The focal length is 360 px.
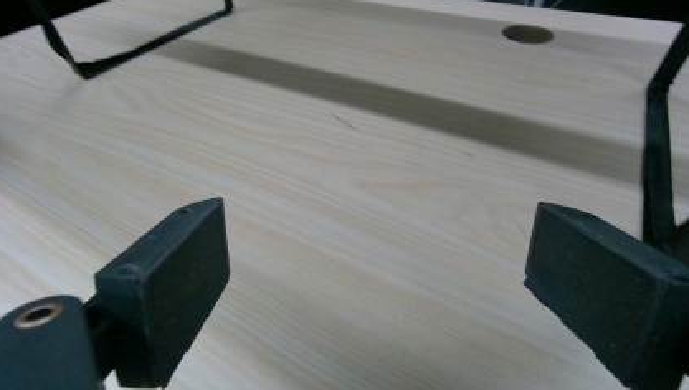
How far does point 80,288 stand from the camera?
17.7cm

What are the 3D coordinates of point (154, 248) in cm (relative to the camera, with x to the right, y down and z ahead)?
(-3.6, 1.0, 6.9)

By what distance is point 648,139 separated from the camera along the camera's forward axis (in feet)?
0.772

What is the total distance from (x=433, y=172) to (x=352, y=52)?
187 mm

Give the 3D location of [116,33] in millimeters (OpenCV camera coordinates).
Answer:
(-269, -190, 419)

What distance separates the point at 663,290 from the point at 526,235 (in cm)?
13.5

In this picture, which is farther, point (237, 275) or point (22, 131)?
point (22, 131)

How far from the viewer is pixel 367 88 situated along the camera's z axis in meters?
0.302

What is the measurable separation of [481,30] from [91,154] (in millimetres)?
378

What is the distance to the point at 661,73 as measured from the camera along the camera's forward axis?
0.886ft

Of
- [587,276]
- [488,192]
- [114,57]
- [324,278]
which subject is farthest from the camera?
[114,57]

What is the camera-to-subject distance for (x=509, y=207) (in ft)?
0.662

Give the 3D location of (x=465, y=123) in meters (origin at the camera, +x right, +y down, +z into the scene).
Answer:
(0.088, -0.052, 0.260)

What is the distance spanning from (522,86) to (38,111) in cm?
40.7

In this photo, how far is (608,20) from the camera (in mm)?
386

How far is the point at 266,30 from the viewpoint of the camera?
1.324 feet

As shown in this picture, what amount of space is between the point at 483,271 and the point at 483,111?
0.143 metres

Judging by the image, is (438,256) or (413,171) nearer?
(438,256)

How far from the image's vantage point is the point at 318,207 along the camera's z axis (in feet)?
0.684

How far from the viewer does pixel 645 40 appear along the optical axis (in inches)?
13.63

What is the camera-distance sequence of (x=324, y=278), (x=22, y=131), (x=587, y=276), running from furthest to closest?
(x=22, y=131), (x=324, y=278), (x=587, y=276)

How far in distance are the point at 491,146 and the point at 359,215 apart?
0.108 meters

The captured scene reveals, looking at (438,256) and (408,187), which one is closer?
(438,256)
